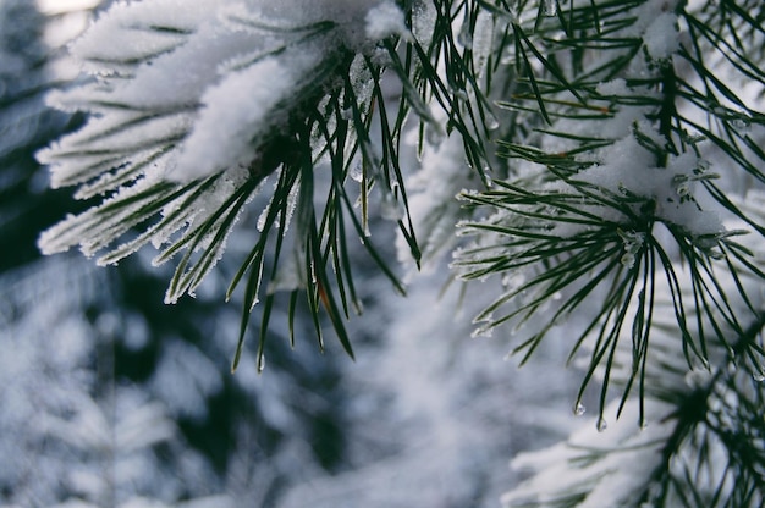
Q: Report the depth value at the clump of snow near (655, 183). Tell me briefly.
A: Approximately 27.6cm.
